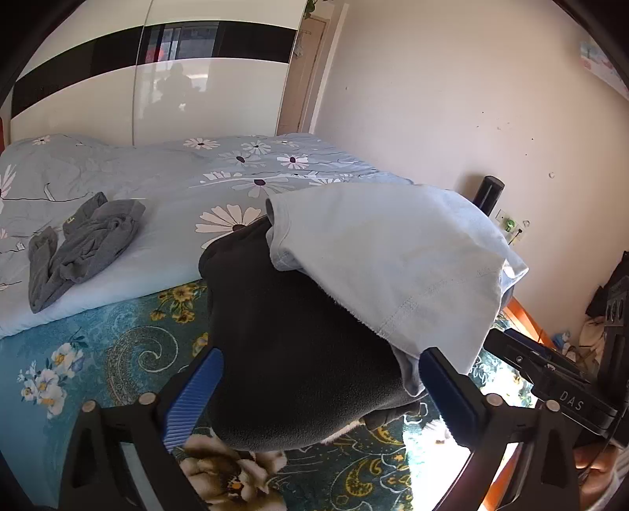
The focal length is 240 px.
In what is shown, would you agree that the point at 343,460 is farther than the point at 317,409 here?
Yes

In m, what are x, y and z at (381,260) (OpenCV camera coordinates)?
(0.042, -0.010, 0.157)

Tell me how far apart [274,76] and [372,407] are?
1.887 meters

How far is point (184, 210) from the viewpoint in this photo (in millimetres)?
515

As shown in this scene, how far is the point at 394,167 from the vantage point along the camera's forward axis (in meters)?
1.881

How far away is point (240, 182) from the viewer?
660 mm

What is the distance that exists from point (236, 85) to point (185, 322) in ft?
5.246

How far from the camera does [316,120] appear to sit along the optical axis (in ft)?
8.814

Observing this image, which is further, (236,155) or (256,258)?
(236,155)

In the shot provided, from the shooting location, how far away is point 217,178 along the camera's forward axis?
65.4 cm

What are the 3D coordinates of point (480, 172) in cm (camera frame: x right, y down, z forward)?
(111.3, -71.4, 127.0)

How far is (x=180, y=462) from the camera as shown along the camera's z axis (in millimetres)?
201

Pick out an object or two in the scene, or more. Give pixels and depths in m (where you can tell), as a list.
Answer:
- crumpled grey garment [83, 248]
- teal patterned blanket [98, 362]
- light blue garment [393, 260]: 0.159 m
- dark fleece garment [299, 354]: 0.144 m
- light blue floral duvet [197, 173]: 0.707 m

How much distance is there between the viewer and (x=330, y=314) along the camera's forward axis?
0.517 ft

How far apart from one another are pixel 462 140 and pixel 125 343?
1994mm

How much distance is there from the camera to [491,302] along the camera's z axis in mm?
150

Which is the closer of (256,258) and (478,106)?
(256,258)

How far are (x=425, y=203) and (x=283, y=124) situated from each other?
3099mm
